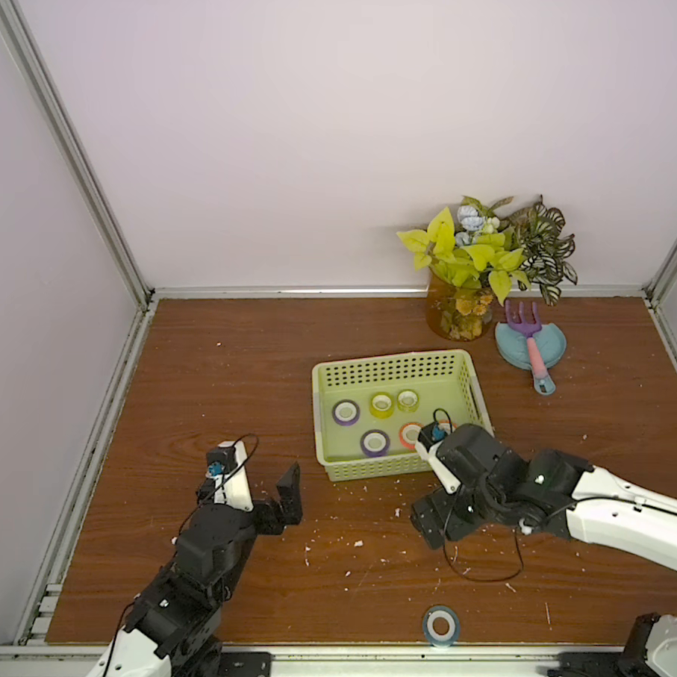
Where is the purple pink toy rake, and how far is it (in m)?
(531, 325), 1.166 m
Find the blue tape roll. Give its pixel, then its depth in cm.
(441, 622), 79.8 cm
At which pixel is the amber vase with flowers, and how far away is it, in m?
(472, 254), 0.931 m
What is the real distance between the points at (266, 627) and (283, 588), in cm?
5.8
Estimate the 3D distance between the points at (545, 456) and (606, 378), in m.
0.58
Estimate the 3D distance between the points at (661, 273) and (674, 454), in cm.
43.8
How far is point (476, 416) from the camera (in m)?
0.96
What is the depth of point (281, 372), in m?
1.11
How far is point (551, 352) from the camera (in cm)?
111.7
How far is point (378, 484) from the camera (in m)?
0.94
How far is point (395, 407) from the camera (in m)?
1.03
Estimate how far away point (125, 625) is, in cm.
58.4
